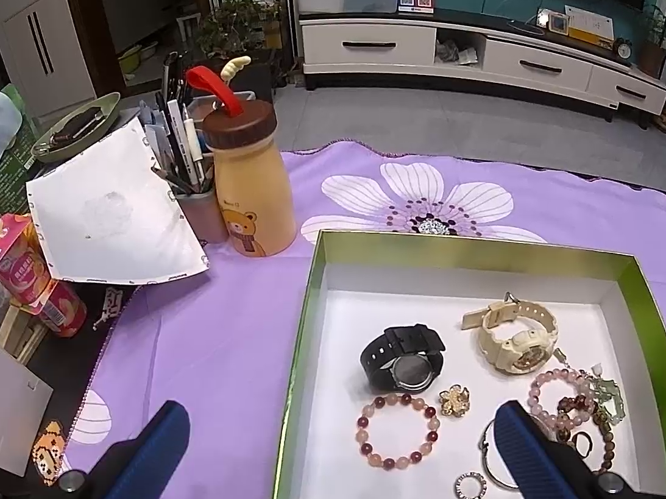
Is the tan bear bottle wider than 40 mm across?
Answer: yes
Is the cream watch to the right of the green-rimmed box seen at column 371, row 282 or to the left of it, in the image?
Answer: right
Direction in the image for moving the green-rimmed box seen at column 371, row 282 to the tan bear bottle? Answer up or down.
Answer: up
